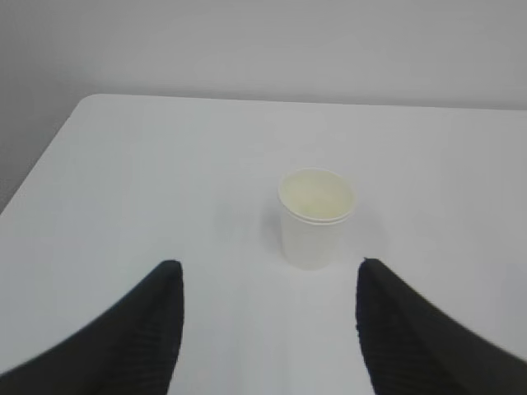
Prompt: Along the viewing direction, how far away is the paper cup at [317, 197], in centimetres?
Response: Approx. 41.0 cm

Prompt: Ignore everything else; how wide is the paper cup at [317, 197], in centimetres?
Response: Approx. 6.0 cm

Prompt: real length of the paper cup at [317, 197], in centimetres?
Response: Approx. 10.0 cm

